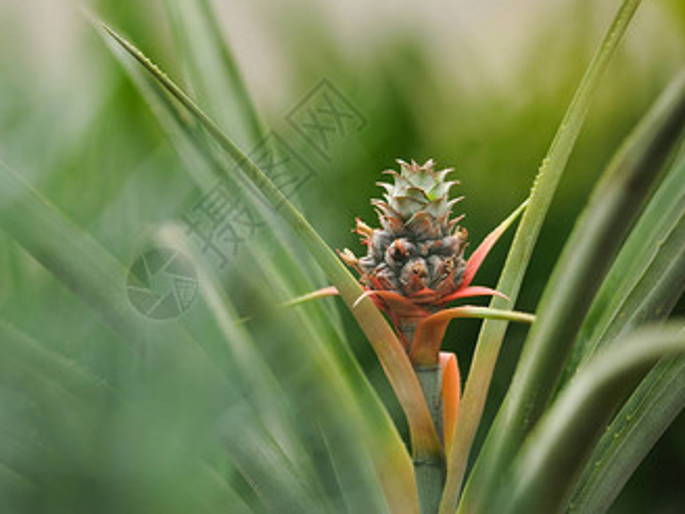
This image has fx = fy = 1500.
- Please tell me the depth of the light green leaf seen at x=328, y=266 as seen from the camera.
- 0.839 m from the camera.
